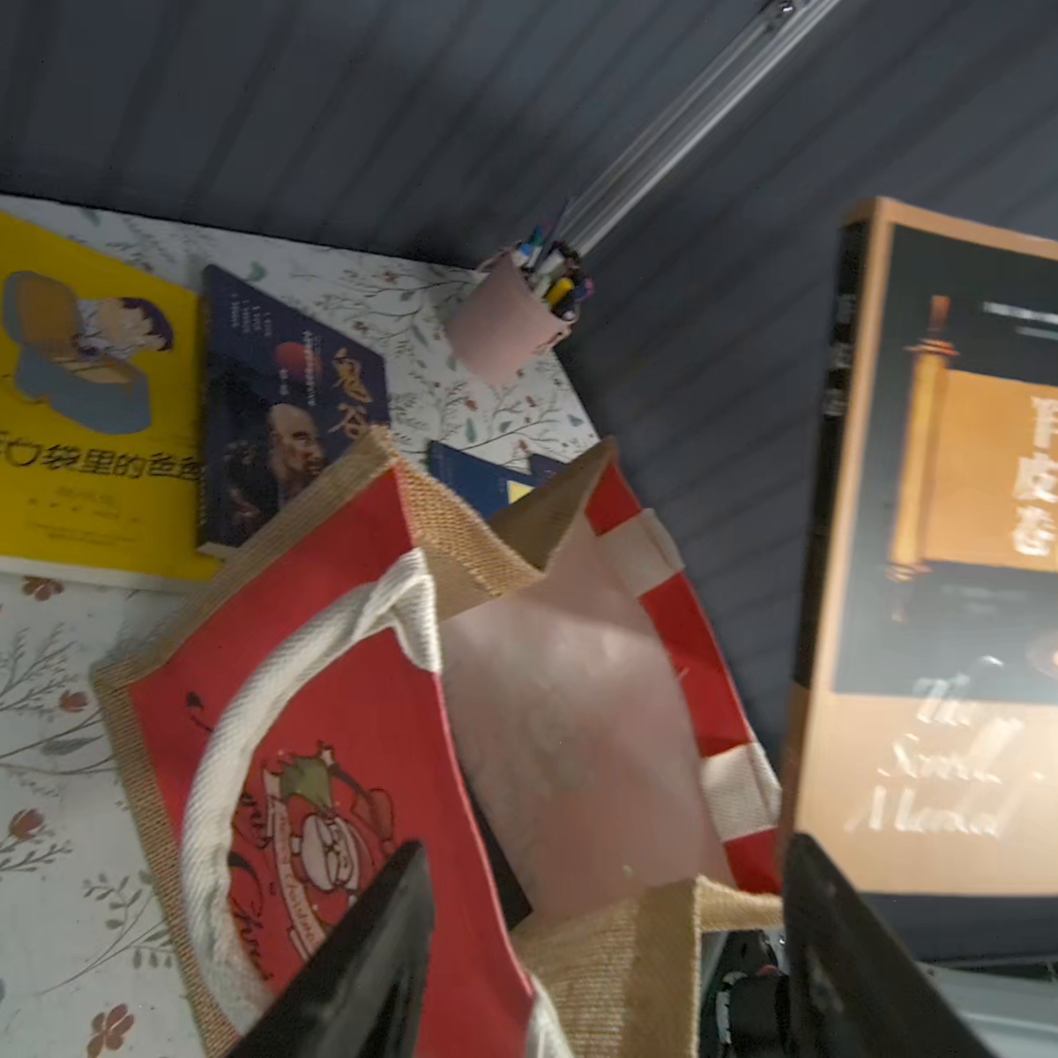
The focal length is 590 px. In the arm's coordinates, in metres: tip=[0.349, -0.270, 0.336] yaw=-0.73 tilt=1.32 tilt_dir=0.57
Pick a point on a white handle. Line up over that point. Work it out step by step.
White handle: at (393, 604)
Where the gripper would land: (80, 1016)
Gap right in the image ≈ -0.009 m, after correcting for the viewing angle (in raw pixels, the point is right of the landing spot)
Gap up in the image ≈ 0.085 m
Image right, in the arm's axes = (cos(yaw), sin(yaw)) = (cos(-0.73), sin(-0.73)) = (0.745, -0.667)
Image up, in the arm's axes = (-sin(yaw), cos(yaw)) = (0.667, 0.745)
Move = gap right · image right + gap up · image up = -0.009 · (0.745, -0.667) + 0.085 · (0.667, 0.745) = (0.050, 0.069) m
Goal = tip + move = (0.349, -0.270) + (0.050, 0.069) = (0.399, -0.201) m
Length of the move = √(0.050² + 0.069²) = 0.085 m
Already lined up (within 0.02 m)? 0.085 ≥ 0.02, so no
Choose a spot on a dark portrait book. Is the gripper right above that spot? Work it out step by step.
Dark portrait book: at (294, 394)
Where the gripper would land: (80, 1016)
Gap right in the image ≈ -0.043 m, after correcting for the viewing angle (in raw pixels, the point is right of the landing spot)
Gap up in the image ≈ 0.342 m
Image right, in the arm's axes = (cos(yaw), sin(yaw)) = (cos(-0.73), sin(-0.73)) = (0.745, -0.667)
Image up, in the arm's axes = (-sin(yaw), cos(yaw)) = (0.667, 0.745)
Move = gap right · image right + gap up · image up = -0.043 · (0.745, -0.667) + 0.342 · (0.667, 0.745) = (0.196, 0.283) m
Goal = tip + move = (0.349, -0.270) + (0.196, 0.283) = (0.545, 0.013) m
Length of the move = √(0.196² + 0.283²) = 0.344 m
Lined up (within 0.02 m)? 0.344 ≥ 0.02, so no
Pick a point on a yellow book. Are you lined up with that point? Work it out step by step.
Yellow book: at (34, 468)
Where the gripper would land: (80, 1016)
Gap right in the image ≈ -0.130 m
Gap up in the image ≈ 0.206 m
Image right, in the arm's axes = (cos(yaw), sin(yaw)) = (cos(-0.73), sin(-0.73)) = (0.745, -0.667)
Image up, in the arm's axes = (-sin(yaw), cos(yaw)) = (0.667, 0.745)
Move = gap right · image right + gap up · image up = -0.130 · (0.745, -0.667) + 0.206 · (0.667, 0.745) = (0.041, 0.240) m
Goal = tip + move = (0.349, -0.270) + (0.041, 0.240) = (0.390, -0.030) m
Length of the move = √(0.041² + 0.240²) = 0.243 m
Lined up (within 0.02 m)? 0.243 ≥ 0.02, so no
